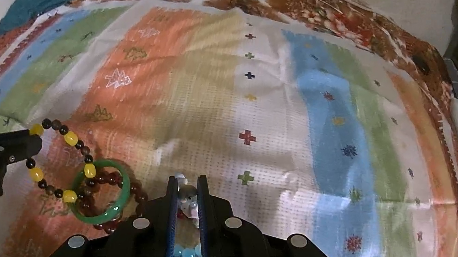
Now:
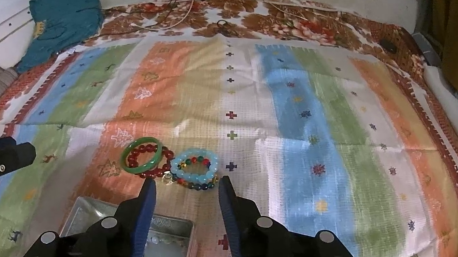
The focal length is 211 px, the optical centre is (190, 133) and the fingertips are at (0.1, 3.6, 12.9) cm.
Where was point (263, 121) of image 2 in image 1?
[293, 154]
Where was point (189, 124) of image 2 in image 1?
[180, 147]
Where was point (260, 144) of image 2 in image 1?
[287, 200]
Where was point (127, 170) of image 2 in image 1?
[76, 215]
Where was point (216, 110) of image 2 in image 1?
[224, 126]
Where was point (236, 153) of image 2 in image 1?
[248, 211]
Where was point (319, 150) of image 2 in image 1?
[360, 212]
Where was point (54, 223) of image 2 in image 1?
out of view
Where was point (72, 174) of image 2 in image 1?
[9, 203]
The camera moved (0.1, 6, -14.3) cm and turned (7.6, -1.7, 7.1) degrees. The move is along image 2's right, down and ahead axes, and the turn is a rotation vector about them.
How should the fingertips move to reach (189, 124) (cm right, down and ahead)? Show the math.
Match in image 1: (180, 147)
Lens distortion: small
Without the rotation = (180, 147) rotated by (-7.6, 1.7, -7.1) degrees = (190, 176)
Disparity in y = 176 - 124 = 52 px
Pixels from centre = 176 - 133 = 43 px
Depth = (focal length · move down - pixels from centre · move ahead) / disparity = (211 · 6 - 43 · (-14.3)) / 52 = (1266 - (-614.9)) / 52 = 1880.9 / 52 = 36.2 cm
Right of the camera = (x - centre x) · depth / focal length = (189 - 190) · 36.2 / 211 = -0.2 cm
Down from the camera = (y - centre y) · depth / focal length = (124 - 133) · 36.2 / 211 = -1.5 cm
Offset = (right, down, depth) - fingertips = (-0.2, -1.5, 36.2) - (0.1, 3.6, 12.9) = (-0.3, -5.1, 23.3) cm
Between the fingers? no
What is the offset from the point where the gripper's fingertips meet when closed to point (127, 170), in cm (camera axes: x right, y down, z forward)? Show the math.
Match in image 1: (76, 215)
Lens distortion: too large to triangulate
Depth by eye ≈ 30.8 cm
Right of the camera ≈ -9.7 cm
Down from the camera ≈ 5.7 cm
Offset = (right, down, depth) - fingertips = (-9.7, 5.7, 30.8) - (0.1, 3.6, 12.9) = (-9.8, 2.1, 17.9) cm
Between the fingers? no
